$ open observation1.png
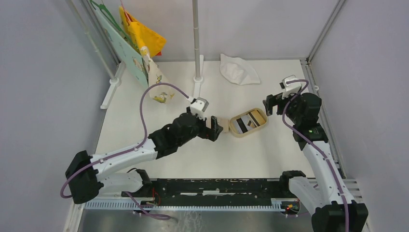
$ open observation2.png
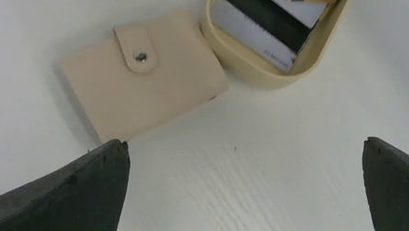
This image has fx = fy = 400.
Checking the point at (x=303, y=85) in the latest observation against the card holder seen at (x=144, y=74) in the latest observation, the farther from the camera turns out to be the point at (x=303, y=85) in the latest observation.
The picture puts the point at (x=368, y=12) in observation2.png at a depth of 387 mm.
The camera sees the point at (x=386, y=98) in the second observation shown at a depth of 370 mm.
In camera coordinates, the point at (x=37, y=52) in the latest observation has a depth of 311 mm.
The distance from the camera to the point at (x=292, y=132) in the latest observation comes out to 340 mm.
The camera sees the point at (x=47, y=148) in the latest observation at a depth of 298 mm.
